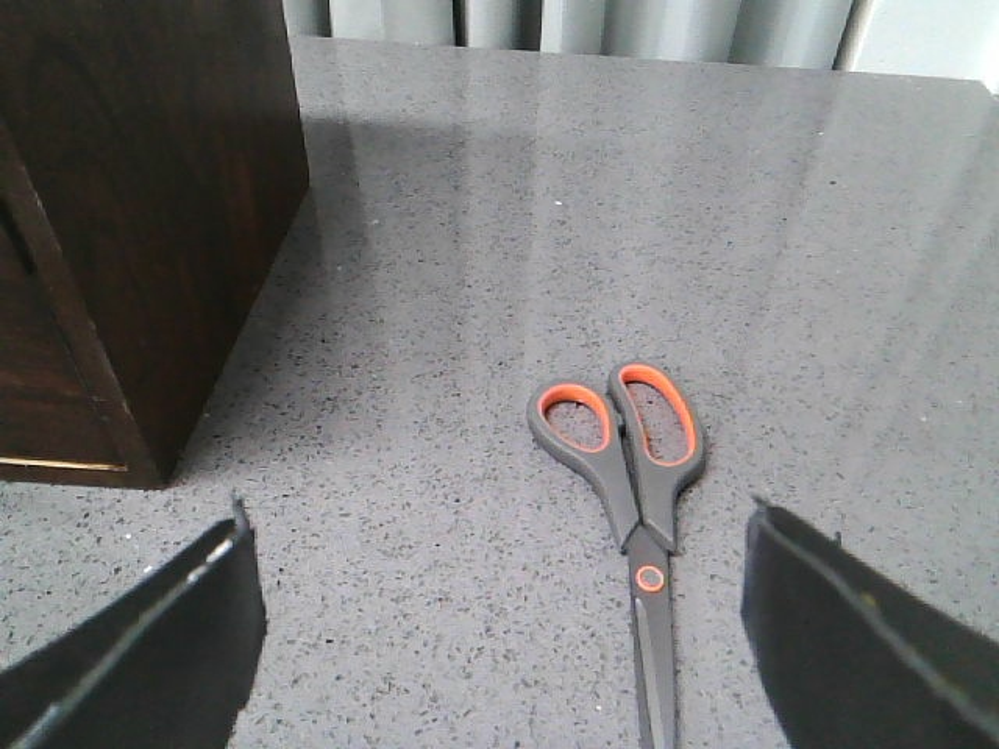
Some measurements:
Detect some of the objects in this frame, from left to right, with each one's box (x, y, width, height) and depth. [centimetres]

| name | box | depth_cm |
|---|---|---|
| dark brown wooden cabinet | [0, 0, 308, 487] | 29.3 |
| gray orange scissors | [528, 362, 178, 387] | 32.2 |

